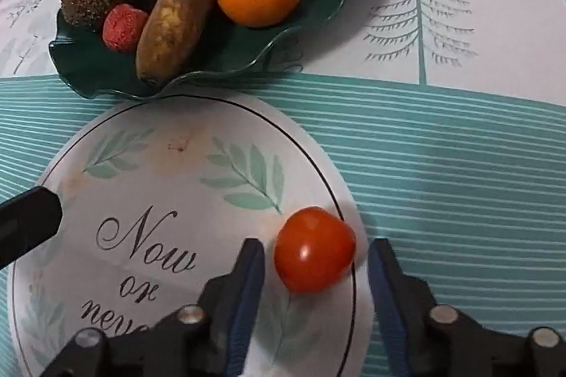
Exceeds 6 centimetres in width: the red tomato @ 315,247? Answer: No.
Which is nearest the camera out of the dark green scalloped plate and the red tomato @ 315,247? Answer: The red tomato.
